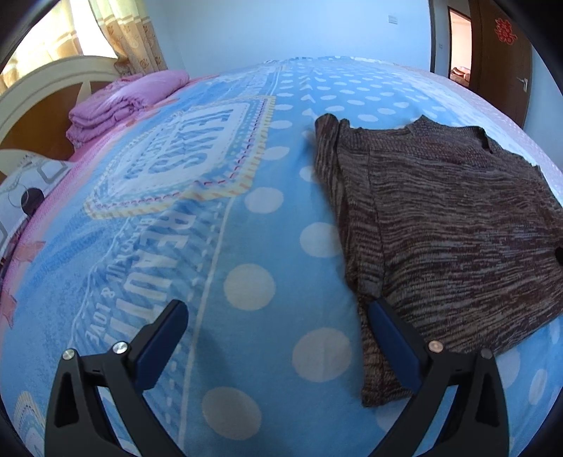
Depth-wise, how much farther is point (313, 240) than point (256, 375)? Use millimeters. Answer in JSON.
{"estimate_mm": 47}
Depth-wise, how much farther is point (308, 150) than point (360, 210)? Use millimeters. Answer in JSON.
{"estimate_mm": 71}
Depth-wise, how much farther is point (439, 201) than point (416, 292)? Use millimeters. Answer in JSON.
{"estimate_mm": 34}
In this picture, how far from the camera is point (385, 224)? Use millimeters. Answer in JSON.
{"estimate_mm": 130}
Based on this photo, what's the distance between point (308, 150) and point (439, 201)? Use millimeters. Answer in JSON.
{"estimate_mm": 136}
